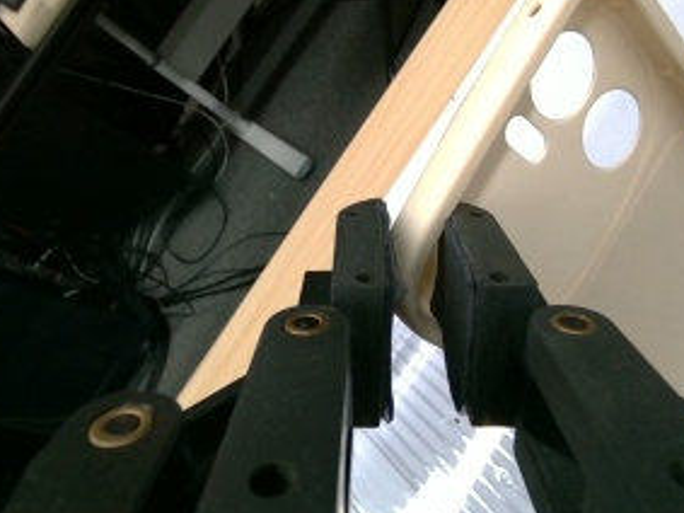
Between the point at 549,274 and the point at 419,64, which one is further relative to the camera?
the point at 419,64

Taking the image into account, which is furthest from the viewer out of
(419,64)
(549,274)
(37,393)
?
(37,393)

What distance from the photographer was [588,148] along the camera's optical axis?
33.6 centimetres

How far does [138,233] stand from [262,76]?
702 mm

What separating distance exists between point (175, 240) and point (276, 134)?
484mm

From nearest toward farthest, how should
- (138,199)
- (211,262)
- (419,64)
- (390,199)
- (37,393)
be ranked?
(390,199) → (419,64) → (37,393) → (211,262) → (138,199)

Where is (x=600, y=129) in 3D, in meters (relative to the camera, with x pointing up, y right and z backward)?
(0.085, 0.172, -0.336)

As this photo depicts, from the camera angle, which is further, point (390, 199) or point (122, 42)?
point (122, 42)

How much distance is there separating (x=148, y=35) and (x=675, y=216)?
160.8cm

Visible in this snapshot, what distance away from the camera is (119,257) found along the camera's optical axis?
188.2cm

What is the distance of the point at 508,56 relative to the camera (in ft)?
0.320

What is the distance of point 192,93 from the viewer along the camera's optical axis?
5.068 feet

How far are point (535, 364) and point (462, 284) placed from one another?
19mm

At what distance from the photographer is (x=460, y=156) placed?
98 millimetres

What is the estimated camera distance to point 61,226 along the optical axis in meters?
1.758

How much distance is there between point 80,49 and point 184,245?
634mm

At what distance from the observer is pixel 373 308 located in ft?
0.274

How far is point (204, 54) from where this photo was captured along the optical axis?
5.045ft

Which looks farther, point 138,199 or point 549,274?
point 138,199

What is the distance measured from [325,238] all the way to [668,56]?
1.230ft

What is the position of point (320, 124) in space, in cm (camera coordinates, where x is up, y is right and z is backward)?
(38.4, -6.1, -153.2)

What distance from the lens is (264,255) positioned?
4.815 feet

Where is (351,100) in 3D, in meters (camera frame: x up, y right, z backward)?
(0.444, 0.030, -1.489)
